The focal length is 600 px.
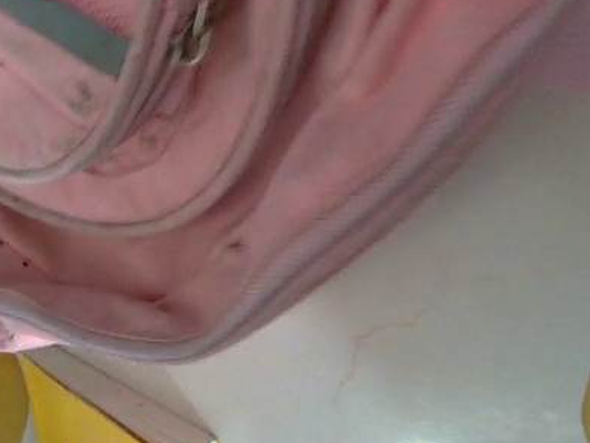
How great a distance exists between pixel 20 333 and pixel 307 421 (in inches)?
3.98

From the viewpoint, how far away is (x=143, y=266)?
0.178 meters

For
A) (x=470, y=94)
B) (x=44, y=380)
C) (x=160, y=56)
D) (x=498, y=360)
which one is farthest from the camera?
(x=44, y=380)

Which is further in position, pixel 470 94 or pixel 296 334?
pixel 296 334

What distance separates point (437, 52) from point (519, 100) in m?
0.040

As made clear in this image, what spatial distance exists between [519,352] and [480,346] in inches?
0.41

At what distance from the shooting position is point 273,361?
0.214 metres

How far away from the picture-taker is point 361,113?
115mm

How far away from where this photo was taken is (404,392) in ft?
0.592

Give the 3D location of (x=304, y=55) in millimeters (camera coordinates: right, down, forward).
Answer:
(2, -36, 127)

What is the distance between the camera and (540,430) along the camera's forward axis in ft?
0.511

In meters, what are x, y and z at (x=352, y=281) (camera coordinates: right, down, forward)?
(0.017, 0.018, 0.180)

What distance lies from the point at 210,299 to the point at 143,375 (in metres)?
0.142

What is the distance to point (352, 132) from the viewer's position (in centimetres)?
11.6

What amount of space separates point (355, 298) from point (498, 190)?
57 mm

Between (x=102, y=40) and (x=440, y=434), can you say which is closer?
(x=102, y=40)

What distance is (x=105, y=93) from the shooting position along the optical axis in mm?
136

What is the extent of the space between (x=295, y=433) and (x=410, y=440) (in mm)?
49

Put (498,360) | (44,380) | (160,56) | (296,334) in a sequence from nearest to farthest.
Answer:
(160,56) → (498,360) → (296,334) → (44,380)

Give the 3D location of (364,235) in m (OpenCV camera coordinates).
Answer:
(0.014, 0.003, 0.120)

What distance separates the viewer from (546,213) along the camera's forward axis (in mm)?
137

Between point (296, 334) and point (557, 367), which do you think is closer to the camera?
point (557, 367)

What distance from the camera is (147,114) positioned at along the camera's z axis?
14.3 cm
